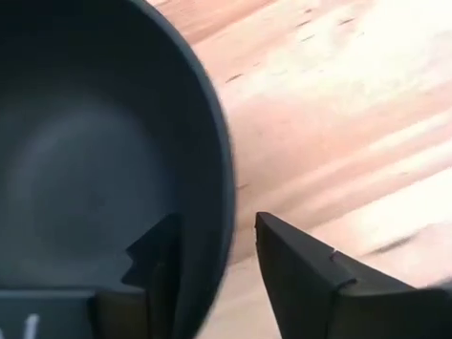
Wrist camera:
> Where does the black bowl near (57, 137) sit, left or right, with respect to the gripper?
I'd say left.
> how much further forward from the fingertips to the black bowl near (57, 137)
Something like 4 centimeters.
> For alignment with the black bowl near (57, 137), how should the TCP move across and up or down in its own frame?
Go 7 centimeters left and 2 centimeters up.
